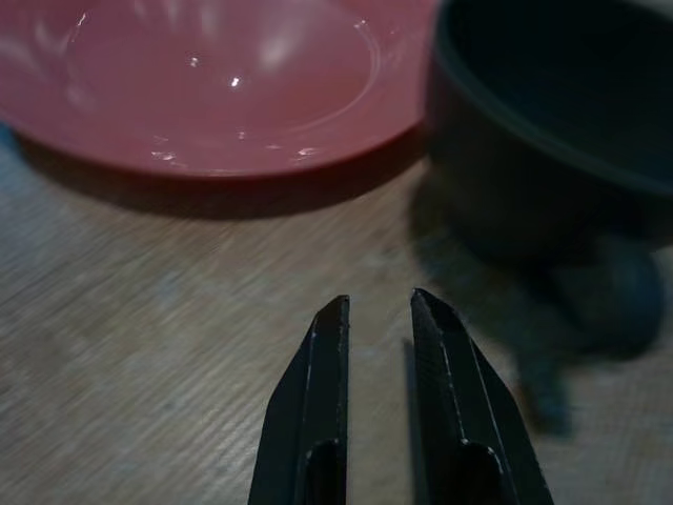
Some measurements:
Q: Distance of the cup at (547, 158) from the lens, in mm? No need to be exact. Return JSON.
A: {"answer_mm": 91}
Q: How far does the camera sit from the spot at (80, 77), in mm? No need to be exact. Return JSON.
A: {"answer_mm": 165}
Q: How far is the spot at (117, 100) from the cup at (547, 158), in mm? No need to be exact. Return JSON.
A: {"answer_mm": 153}
